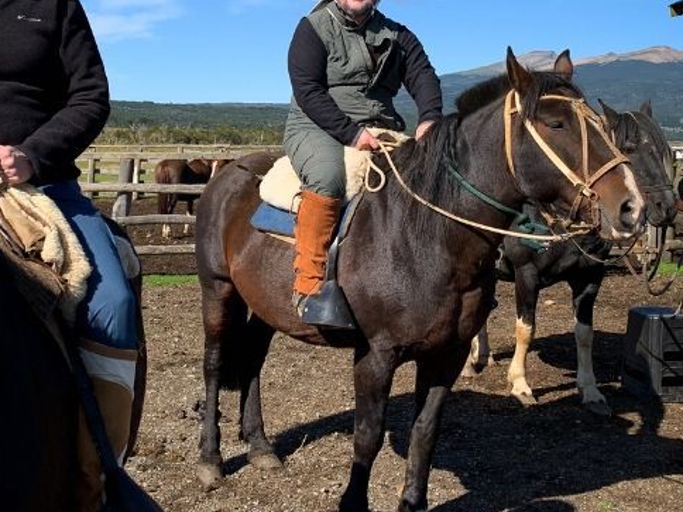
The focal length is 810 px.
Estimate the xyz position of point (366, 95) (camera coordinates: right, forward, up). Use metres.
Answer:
(0.15, 5.12, 1.02)

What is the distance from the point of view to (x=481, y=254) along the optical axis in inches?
181

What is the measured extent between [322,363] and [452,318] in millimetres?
4082

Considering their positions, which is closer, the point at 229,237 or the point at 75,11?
the point at 75,11

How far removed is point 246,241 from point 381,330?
4.68 ft

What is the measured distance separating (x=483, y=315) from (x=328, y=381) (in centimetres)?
343

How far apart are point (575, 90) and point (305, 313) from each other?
6.50 ft

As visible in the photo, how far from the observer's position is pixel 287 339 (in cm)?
959

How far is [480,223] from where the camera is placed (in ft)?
14.9

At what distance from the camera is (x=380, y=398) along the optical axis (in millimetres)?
4639

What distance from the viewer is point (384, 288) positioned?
457cm

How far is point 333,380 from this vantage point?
7.95 metres

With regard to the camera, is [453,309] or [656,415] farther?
[656,415]

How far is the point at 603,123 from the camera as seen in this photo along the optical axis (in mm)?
4564

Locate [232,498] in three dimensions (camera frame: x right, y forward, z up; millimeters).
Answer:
(-726, 5351, -1595)

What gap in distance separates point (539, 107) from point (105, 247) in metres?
2.75

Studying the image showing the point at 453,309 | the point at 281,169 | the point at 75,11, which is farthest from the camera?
the point at 281,169

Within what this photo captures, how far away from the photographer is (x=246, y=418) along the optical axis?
6.03 metres

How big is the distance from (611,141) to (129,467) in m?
3.86

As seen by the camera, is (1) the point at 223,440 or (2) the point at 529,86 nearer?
(2) the point at 529,86

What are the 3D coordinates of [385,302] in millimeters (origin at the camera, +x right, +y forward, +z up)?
(238, 4562, -255)

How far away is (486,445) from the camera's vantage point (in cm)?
653

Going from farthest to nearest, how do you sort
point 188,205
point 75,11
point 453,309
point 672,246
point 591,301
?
point 188,205
point 672,246
point 591,301
point 453,309
point 75,11
